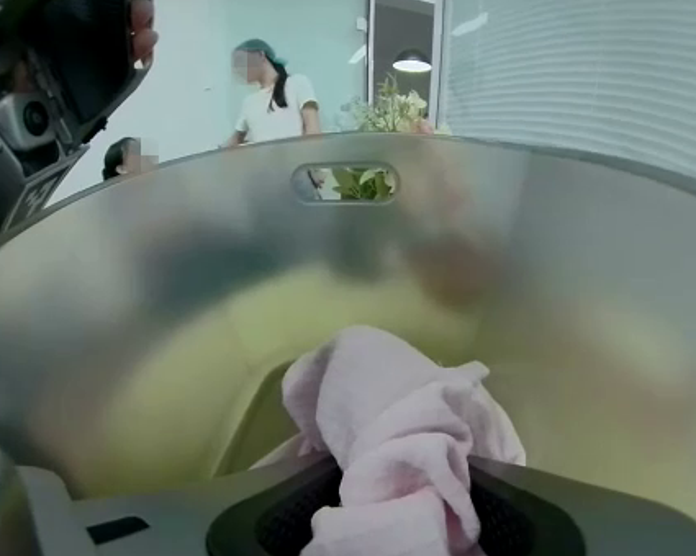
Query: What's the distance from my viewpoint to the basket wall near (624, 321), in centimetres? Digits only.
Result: 9.0
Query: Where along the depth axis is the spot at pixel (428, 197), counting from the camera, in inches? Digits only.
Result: 7.7
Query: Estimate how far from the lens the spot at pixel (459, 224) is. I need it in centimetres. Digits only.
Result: 20.1
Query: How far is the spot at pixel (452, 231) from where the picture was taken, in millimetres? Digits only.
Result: 205
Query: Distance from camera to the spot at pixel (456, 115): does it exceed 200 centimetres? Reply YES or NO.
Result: NO.
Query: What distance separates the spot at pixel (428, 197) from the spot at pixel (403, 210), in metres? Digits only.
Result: 0.023
